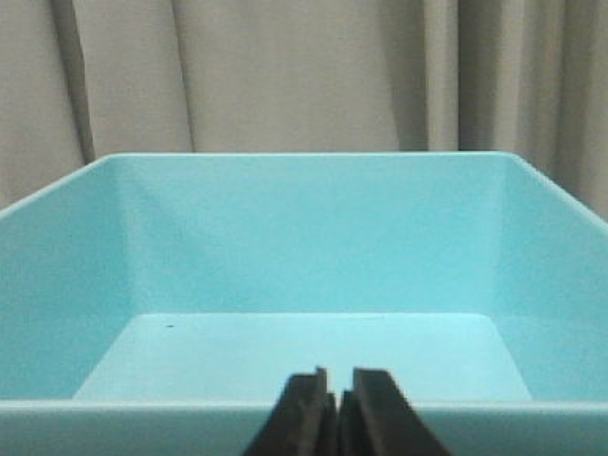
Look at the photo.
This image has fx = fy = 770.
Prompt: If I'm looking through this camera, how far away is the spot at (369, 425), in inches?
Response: 4.0 inches.

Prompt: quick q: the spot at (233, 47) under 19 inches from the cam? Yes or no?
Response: No.

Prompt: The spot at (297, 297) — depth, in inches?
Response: 18.4 inches.

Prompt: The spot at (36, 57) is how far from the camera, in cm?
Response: 64.5 centimeters.

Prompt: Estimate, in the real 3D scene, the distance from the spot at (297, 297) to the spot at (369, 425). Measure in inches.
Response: 14.4 inches.

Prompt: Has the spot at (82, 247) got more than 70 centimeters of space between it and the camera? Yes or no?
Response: No.

